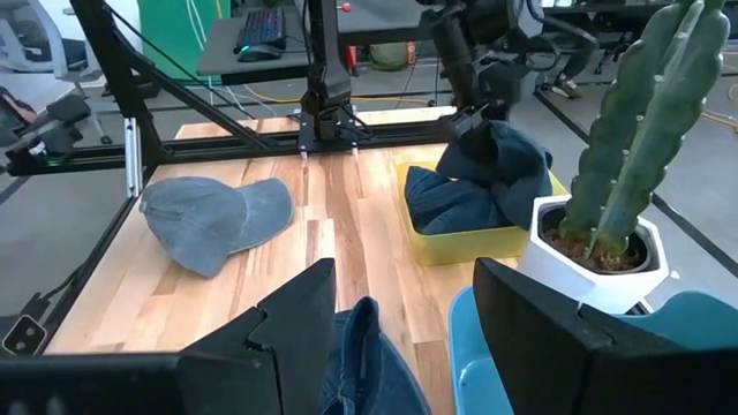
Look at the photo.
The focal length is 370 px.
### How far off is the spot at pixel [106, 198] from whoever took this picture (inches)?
29.7 in

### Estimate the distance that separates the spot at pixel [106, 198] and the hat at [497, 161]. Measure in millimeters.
757 mm

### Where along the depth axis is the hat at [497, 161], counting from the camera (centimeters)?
51.7 cm

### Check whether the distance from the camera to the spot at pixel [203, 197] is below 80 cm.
yes

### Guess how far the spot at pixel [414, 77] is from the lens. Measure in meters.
3.506 m

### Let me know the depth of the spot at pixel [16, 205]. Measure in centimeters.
207.6 cm

